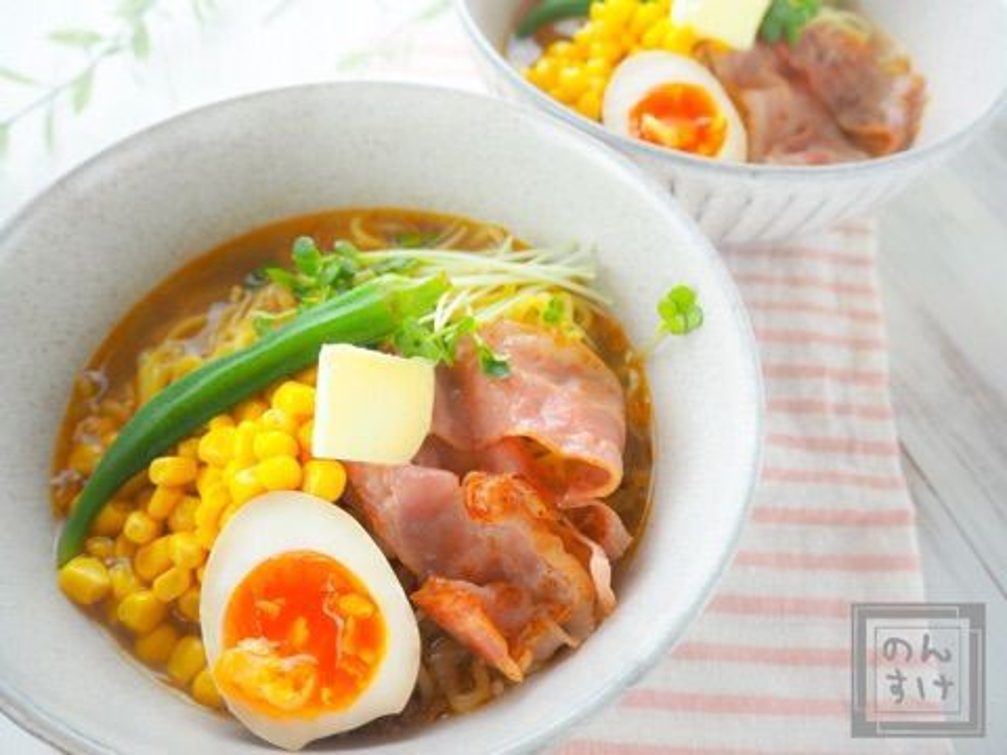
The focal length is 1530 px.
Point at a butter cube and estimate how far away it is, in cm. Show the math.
Position in the image: (372, 405)
Edge pixels: (315, 407), (433, 403)
Size in the image = √((433 − 315)² + (407 − 403)²) = 118 px
Physical size ≈ 2.6 cm
Distance from the camera = focal length × physical size ÷ size in the image = 1530 × 2.6 ÷ 118 = 33.7 cm
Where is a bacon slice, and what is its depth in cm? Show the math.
Position in the image: (483, 558)
Edge pixels: (351, 464), (586, 636)
Size in the image = √((586 − 351)² + (636 − 464)²) = 291 px
Physical size ≈ 6.4 cm
Distance from the camera = focal length × physical size ÷ size in the image = 1530 × 6.4 ÷ 291 = 33.6 cm
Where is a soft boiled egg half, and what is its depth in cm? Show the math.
Position in the image: (674, 108)
Edge pixels: (611, 80), (747, 139)
Size in the image = √((747 − 611)² + (139 − 80)²) = 148 px
Physical size ≈ 4.2 cm
Distance from the camera = focal length × physical size ÷ size in the image = 1530 × 4.2 ÷ 148 = 43.4 cm
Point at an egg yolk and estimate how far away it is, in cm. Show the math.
Position in the image: (301, 636)
Edge pixels: (240, 699), (357, 579)
Size in the image = √((357 − 240)² + (699 − 579)²) = 168 px
Physical size ≈ 3.6 cm
Distance from the camera = focal length × physical size ÷ size in the image = 1530 × 3.6 ÷ 168 = 32.8 cm
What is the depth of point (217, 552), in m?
0.335
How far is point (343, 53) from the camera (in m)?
0.499
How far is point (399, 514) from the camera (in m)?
0.340
